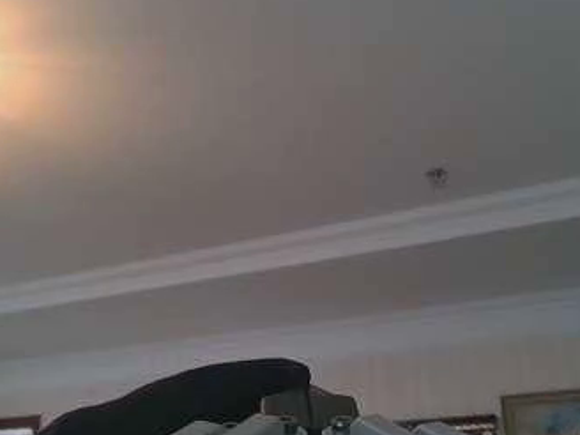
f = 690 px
> Distance from the spot at 106,285 to the spot at 556,227, in centimeters?
Approximately 220cm.
> How much distance separates the camera from the spot at 368,340, in centimeters?
Approximately 394cm.
> Determine the distance from the spot at 522,285 to the spot at 522,110. Report lengths in centimeters.
Approximately 142cm.
> Estimate the distance that separates the spot at 232,266 and the spot at 368,340. Report lengths in centimeters.
Approximately 106cm.
